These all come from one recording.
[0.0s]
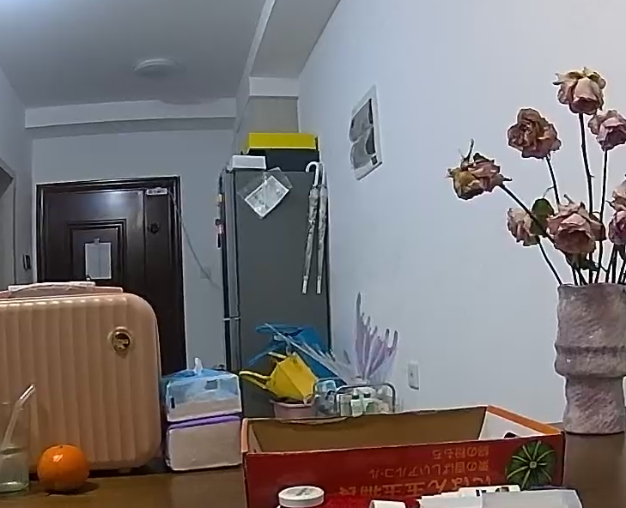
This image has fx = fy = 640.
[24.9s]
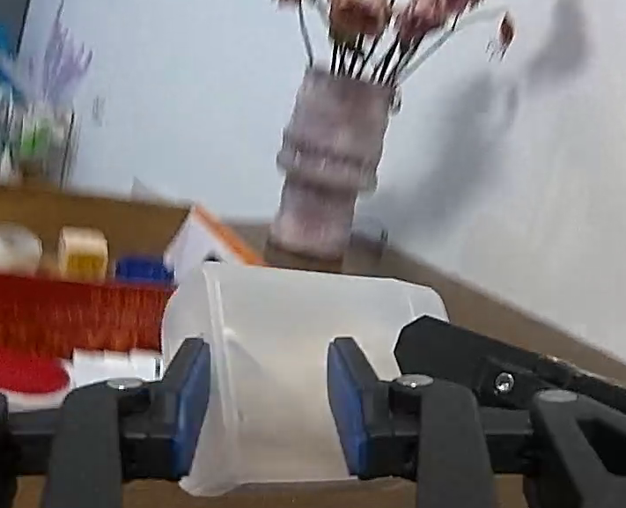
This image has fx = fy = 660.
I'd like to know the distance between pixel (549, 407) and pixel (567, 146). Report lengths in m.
Approximately 0.79 metres.
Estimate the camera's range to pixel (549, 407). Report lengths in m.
Around 0.10 metres.
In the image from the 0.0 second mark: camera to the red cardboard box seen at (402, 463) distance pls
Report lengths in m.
That's 0.59 metres.
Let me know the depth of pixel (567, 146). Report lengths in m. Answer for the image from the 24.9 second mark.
Maybe 0.82 metres.
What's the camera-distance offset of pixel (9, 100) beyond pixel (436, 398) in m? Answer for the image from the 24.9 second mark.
by 2.13 metres
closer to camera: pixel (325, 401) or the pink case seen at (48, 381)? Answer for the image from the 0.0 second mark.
The pink case seen at (48, 381) is the nearer one.
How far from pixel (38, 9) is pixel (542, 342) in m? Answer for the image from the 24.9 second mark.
2.72 metres
